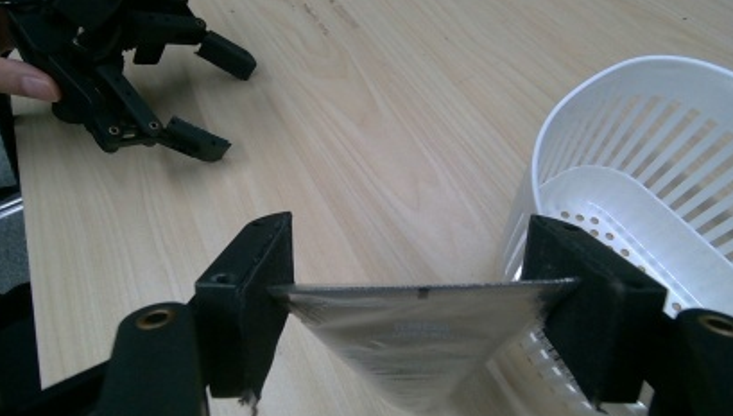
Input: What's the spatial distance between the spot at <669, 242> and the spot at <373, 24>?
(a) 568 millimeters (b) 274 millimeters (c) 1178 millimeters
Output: (b)
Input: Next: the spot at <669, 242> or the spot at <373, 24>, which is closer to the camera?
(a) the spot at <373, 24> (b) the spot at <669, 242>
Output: (b)
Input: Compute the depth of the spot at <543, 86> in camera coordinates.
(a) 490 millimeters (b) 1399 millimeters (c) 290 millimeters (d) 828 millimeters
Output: (c)
